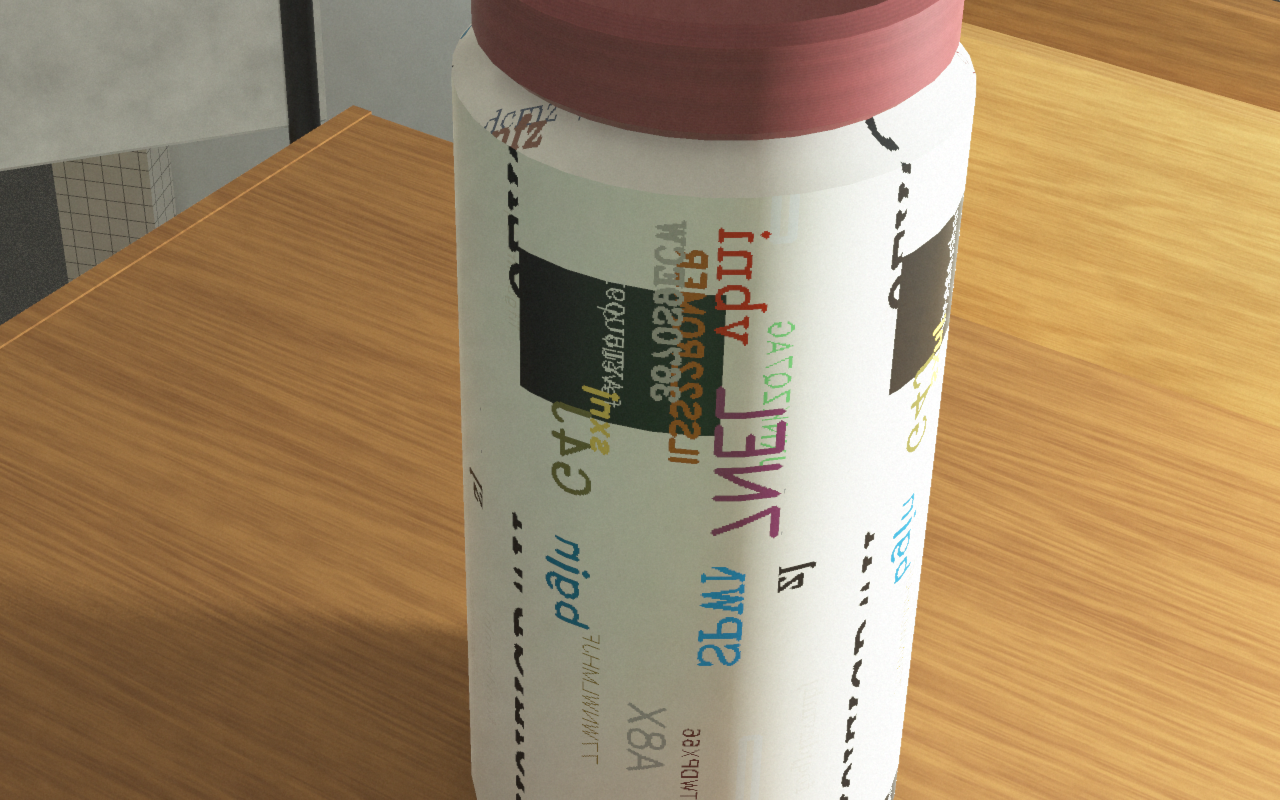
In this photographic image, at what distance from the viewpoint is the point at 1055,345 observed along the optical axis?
70.6 cm

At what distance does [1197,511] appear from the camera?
0.437 m

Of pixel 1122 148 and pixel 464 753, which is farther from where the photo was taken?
pixel 1122 148

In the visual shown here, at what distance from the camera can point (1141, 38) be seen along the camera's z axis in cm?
64.9

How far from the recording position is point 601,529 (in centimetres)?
30.6

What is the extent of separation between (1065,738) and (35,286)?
279.0cm

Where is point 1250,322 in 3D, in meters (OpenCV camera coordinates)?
(0.173, -0.022, 0.665)

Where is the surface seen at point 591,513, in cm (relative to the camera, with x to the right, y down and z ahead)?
(-0.6, 1.5, 30.6)

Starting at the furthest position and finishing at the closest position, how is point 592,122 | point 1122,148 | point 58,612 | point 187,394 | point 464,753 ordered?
point 1122,148 > point 187,394 > point 58,612 > point 464,753 > point 592,122

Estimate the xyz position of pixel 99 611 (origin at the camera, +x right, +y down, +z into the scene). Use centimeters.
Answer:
(-9.4, 3.7, 40.8)

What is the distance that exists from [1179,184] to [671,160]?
409 mm

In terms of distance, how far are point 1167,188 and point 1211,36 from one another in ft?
0.148

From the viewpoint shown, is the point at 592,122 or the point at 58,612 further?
the point at 58,612

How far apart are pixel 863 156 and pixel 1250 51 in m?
0.386

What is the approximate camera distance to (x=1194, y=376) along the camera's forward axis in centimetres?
68.4

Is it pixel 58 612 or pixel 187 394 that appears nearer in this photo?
pixel 58 612

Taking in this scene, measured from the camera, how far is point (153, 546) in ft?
1.387

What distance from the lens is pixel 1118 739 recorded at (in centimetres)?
38.7

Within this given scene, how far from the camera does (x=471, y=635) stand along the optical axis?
1.137ft

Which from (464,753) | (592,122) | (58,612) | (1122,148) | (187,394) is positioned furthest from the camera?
(1122,148)

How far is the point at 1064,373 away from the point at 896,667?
5.86 inches

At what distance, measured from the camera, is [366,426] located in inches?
17.87

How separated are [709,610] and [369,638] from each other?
0.357 ft
